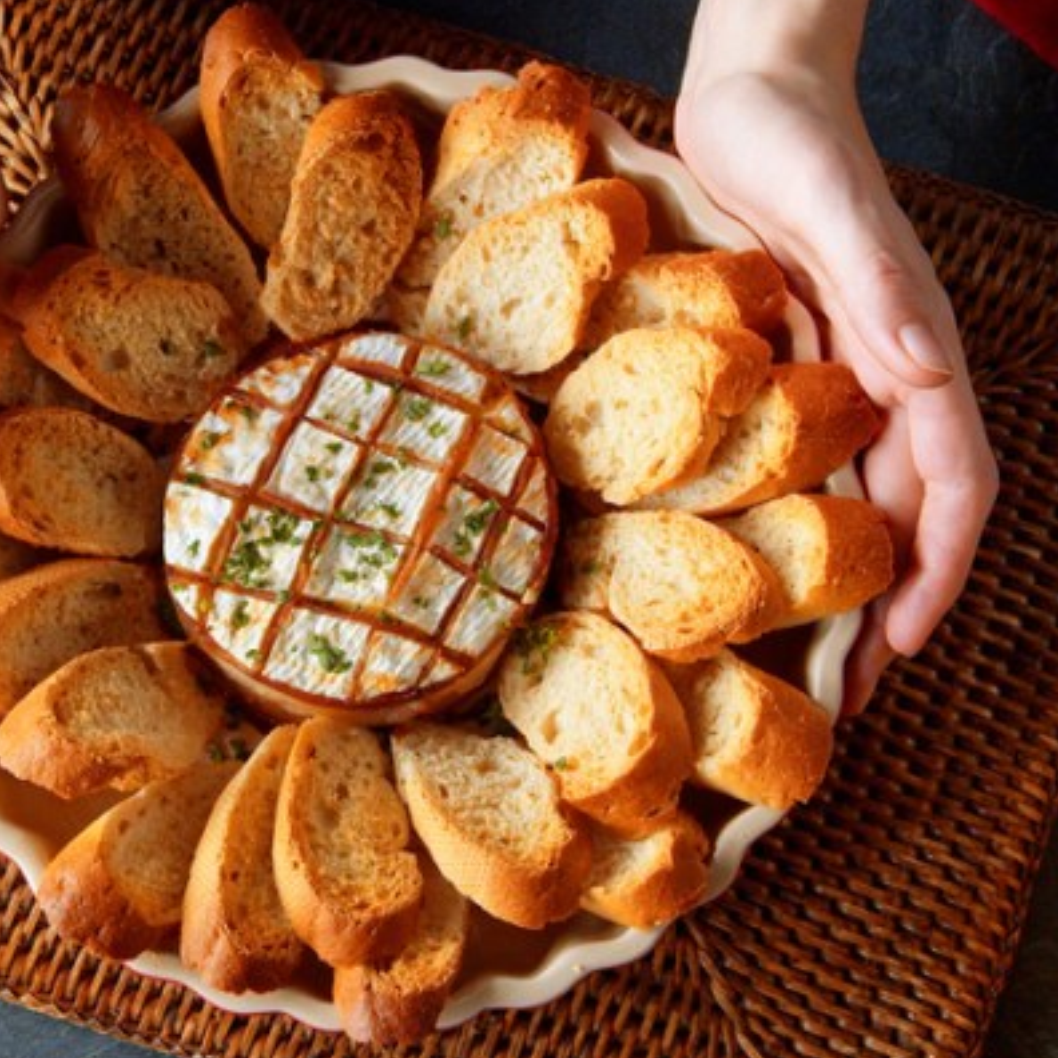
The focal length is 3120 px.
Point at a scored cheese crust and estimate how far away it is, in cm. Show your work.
Position in the image: (359, 527)
Opposite edges: (220, 669), (506, 383)
Span in pixels = sqrt((506 - 220)^2 + (669 - 383)^2) = 404 px
Physical span: about 11.4 cm
Depth = focal length * physical span / span in pixels = 3120 * 11.4 / 404 = 88.0 cm
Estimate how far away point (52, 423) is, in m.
0.89
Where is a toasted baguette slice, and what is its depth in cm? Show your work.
Position in the image: (241, 883)
Opposite edges: (233, 989), (276, 725)
Span in pixels = sqrt((276 - 233)^2 + (989 - 725)^2) = 267 px
Physical span: about 7.4 cm
Depth = focal length * physical span / span in pixels = 3120 * 7.4 / 267 = 86.5 cm
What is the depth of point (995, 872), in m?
0.95
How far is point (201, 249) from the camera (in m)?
0.91
